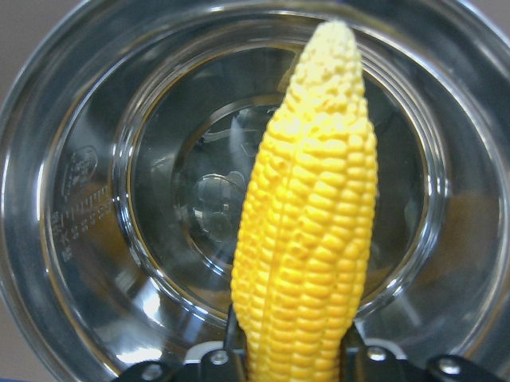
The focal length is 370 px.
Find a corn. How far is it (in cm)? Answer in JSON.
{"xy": [301, 255], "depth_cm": 11.2}
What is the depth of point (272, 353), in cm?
12.2
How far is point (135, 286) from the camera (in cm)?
23.2
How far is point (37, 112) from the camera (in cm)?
15.0
